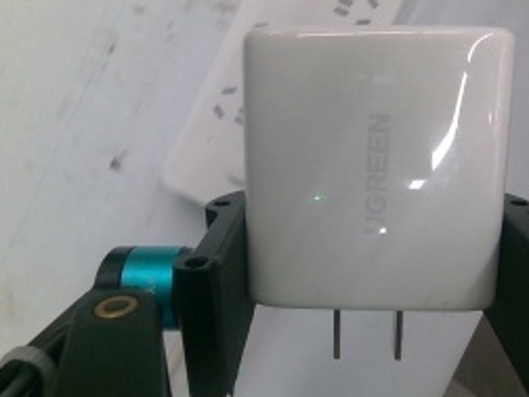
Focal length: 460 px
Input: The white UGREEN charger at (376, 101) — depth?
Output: approx. 8.8 centimeters
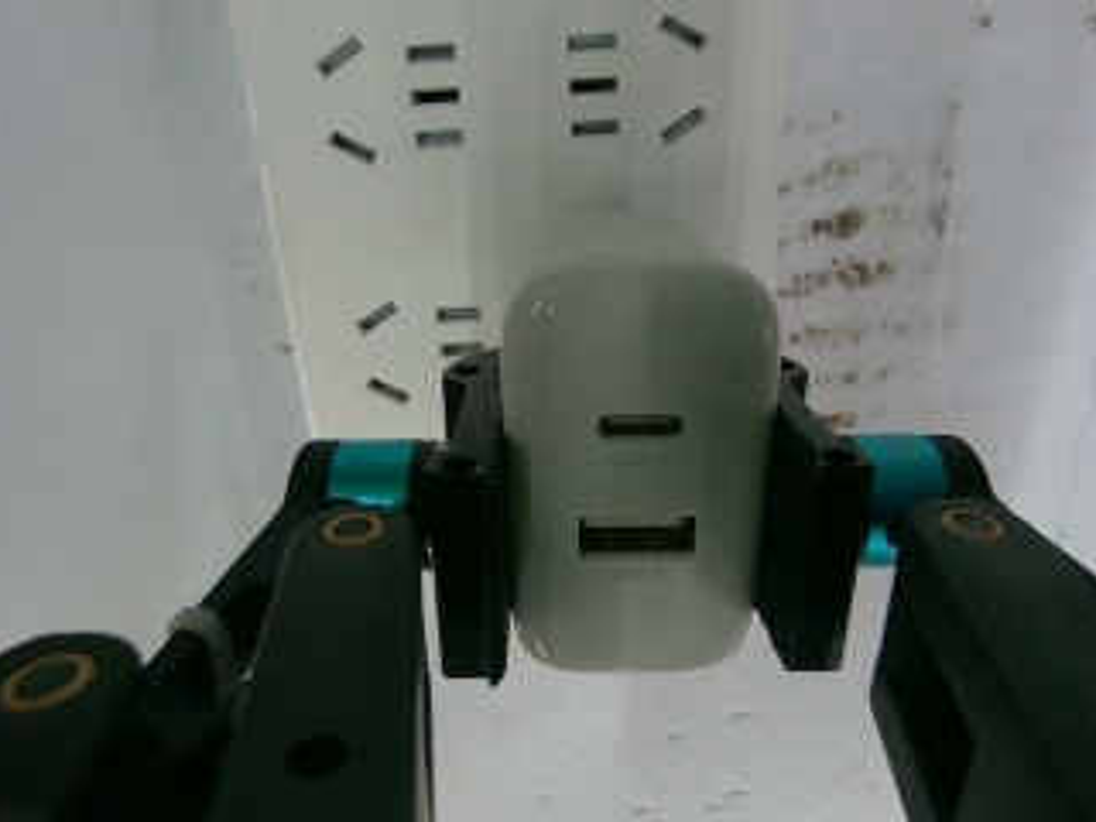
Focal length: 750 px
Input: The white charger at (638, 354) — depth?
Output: approx. 8.9 centimeters
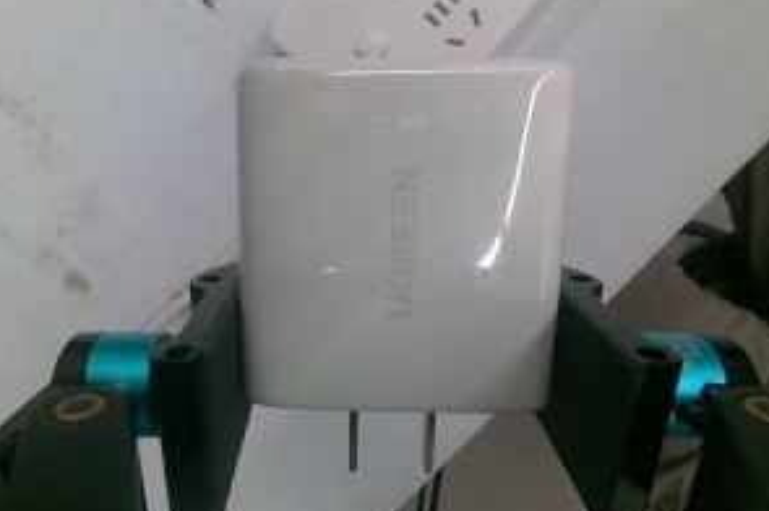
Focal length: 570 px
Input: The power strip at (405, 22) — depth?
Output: approx. 25.1 centimeters
